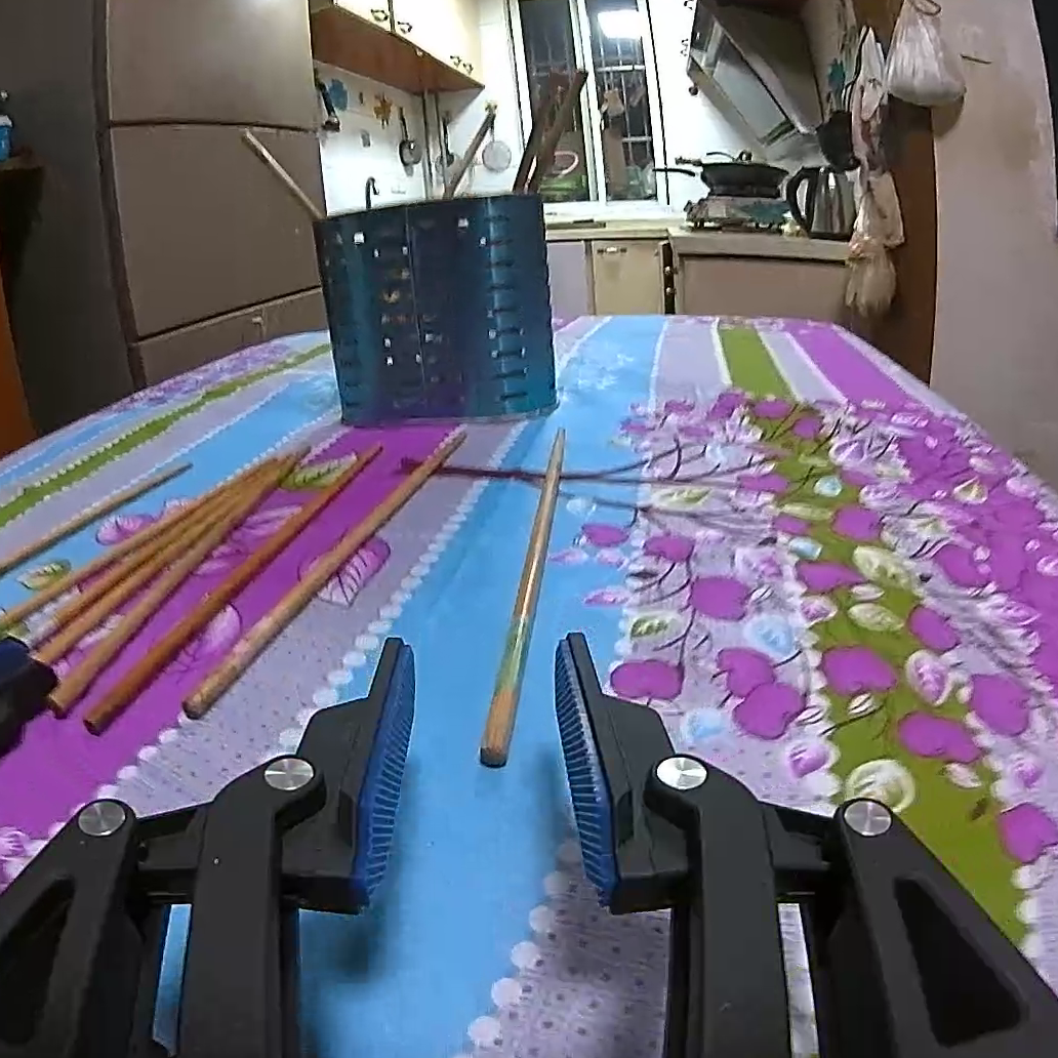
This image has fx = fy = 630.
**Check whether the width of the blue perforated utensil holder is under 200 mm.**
Yep.

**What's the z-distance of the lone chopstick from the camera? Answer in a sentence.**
The camera is separated from the lone chopstick by 220 mm.

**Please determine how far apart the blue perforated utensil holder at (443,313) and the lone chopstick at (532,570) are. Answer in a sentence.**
Going straight from the blue perforated utensil holder to the lone chopstick covers 207 mm.

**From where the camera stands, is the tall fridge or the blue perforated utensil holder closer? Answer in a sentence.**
Depth-wise, of the tall fridge and the blue perforated utensil holder, the nearer is the blue perforated utensil holder.

